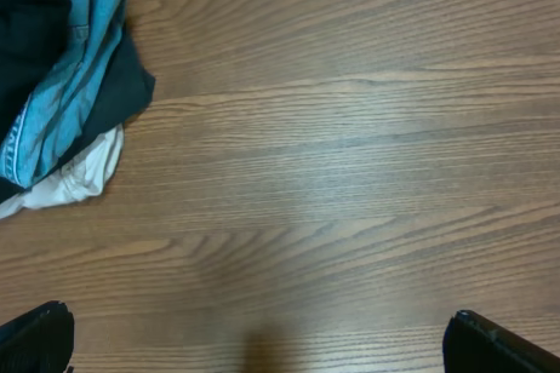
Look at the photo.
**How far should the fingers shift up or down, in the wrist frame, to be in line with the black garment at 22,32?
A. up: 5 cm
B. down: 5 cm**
A

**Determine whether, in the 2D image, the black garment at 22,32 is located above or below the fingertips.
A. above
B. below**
A

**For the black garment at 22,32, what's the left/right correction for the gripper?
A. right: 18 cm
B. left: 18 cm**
B

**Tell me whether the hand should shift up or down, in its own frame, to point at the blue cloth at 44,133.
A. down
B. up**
A

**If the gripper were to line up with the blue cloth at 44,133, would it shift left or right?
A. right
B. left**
B

